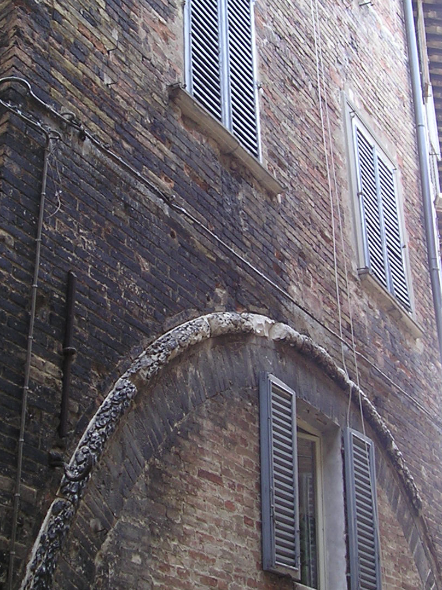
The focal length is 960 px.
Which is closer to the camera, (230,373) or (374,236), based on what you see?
(230,373)

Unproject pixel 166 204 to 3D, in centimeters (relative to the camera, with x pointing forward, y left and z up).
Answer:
(597, 34, 56)

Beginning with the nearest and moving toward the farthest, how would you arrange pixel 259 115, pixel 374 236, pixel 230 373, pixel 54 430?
pixel 54 430, pixel 230 373, pixel 259 115, pixel 374 236

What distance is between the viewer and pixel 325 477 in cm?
732

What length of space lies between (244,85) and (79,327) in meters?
3.12

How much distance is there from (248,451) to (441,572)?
3.16 m

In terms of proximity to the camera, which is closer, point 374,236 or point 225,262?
point 225,262

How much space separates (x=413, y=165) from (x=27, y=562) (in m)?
7.94

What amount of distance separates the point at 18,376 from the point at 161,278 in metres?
1.43

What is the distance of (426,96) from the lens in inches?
517

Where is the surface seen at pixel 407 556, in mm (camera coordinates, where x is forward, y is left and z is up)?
(7939, -1505, -2110)

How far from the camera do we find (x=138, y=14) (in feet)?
20.5

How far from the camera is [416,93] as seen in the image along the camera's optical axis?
11587 mm

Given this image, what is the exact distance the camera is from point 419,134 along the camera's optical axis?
11.3 meters

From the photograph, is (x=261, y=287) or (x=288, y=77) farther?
(x=288, y=77)

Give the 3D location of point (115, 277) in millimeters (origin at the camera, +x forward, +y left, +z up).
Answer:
(5346, 587, 97)

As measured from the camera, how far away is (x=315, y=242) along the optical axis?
7.86 m

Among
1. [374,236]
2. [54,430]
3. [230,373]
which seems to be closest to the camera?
[54,430]

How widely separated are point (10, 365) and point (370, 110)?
6535 millimetres

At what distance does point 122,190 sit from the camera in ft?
18.4

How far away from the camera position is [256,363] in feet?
21.3

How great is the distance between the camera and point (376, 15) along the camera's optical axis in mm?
11182

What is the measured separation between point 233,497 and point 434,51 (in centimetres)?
946
